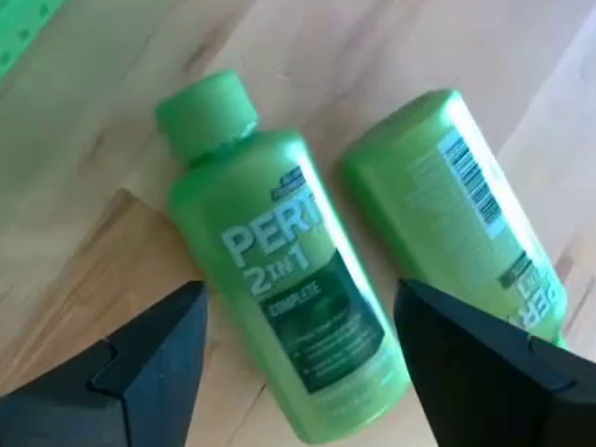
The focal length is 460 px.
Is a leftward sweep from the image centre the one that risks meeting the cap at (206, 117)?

Yes

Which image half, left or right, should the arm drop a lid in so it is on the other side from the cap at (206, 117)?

Right

